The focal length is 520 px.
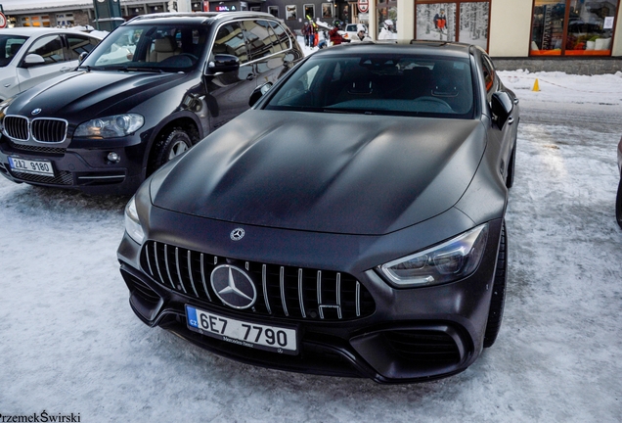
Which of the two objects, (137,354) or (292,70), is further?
(292,70)

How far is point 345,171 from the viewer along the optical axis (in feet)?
8.38

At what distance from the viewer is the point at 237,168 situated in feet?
8.82

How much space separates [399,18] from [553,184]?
13.2 m

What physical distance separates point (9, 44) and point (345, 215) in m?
7.81

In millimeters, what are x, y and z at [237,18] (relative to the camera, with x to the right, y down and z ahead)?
(-851, -2227, 6035)

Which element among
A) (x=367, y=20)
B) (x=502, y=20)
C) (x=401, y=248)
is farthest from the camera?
(x=367, y=20)

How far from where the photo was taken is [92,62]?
571 cm

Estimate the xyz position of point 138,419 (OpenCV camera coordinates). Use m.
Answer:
(-0.74, 0.89, 2.24)

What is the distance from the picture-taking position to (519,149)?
6578 millimetres

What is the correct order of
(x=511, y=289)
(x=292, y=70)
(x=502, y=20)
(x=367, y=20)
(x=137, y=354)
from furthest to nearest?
(x=367, y=20)
(x=502, y=20)
(x=292, y=70)
(x=511, y=289)
(x=137, y=354)

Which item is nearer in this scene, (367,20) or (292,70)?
(292,70)

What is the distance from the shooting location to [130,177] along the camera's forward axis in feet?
14.6

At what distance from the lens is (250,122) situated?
3393mm

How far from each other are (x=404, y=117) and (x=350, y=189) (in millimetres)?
1093

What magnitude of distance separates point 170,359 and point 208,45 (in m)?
3.78

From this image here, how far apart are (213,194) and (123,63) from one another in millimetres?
3759

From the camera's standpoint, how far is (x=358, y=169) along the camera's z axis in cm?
257

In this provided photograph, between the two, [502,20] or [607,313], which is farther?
[502,20]

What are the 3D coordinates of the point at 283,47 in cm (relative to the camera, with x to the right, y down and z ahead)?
(-36, -213, 681)

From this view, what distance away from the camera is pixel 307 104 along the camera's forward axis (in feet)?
12.0

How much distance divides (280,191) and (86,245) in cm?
228

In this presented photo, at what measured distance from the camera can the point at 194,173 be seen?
270 centimetres
